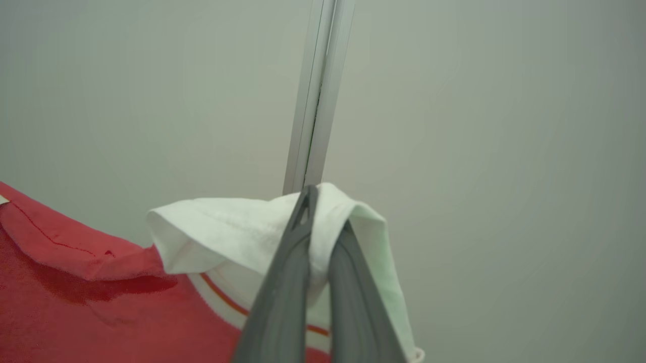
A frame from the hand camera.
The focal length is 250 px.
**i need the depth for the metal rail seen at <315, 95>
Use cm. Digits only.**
45.0

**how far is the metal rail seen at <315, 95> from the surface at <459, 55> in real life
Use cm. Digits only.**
24.6

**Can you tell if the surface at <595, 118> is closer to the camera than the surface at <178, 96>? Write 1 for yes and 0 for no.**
1

